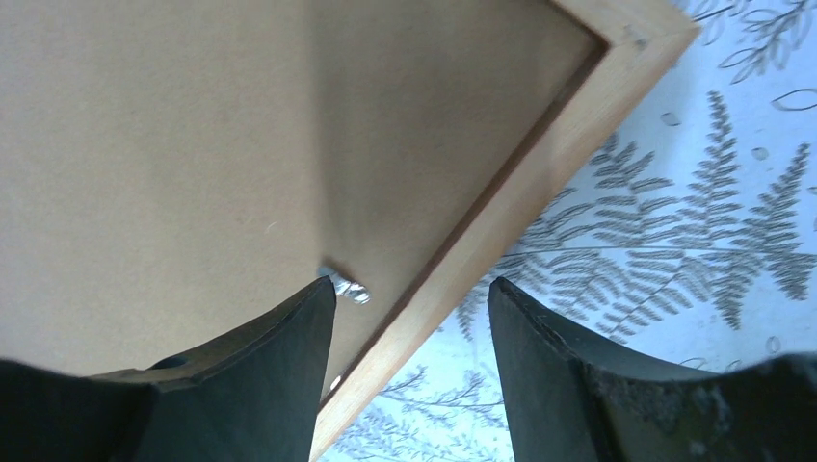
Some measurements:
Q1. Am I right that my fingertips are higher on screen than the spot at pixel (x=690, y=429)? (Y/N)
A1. Y.

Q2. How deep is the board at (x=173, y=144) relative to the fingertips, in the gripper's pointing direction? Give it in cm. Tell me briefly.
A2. Estimated 5.9 centimeters.

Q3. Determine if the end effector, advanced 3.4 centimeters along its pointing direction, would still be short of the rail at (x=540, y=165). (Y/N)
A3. N

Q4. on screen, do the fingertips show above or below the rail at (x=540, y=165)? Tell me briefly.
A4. In the picture, the fingertips are below the rail at (x=540, y=165).

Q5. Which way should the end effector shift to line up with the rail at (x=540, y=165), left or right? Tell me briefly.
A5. Hmm, right.

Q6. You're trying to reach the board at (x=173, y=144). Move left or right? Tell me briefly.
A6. Left, no doubt.

